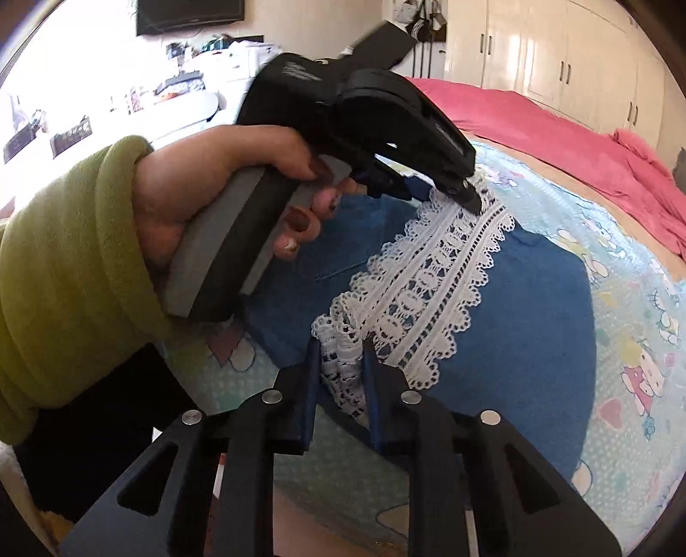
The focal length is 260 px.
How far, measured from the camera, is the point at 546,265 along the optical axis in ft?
0.582

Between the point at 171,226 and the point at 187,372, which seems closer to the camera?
the point at 171,226

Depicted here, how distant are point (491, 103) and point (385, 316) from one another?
809mm

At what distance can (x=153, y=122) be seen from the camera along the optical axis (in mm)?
854

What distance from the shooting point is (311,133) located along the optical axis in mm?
103

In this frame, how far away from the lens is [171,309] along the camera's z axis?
0.338 feet

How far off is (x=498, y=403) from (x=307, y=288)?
5.13 inches

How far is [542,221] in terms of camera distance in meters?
0.262

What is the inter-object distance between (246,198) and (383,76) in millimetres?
82

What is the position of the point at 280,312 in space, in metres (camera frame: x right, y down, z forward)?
(-0.035, 0.018, 0.150)

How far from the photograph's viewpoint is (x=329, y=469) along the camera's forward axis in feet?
0.354

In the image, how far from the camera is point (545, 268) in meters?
0.176

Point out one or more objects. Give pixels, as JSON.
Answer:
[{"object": "cartoon-cat bed sheet", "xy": [630, 266]}, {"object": "white lace hem", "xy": [433, 291]}]

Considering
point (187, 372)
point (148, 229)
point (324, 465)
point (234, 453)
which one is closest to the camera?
point (234, 453)

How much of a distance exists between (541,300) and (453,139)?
5.28 inches

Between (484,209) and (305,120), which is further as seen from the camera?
(484,209)

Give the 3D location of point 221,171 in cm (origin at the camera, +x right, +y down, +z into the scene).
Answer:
(-4.9, -4.5, 9.2)

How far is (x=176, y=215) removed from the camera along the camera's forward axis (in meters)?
0.093
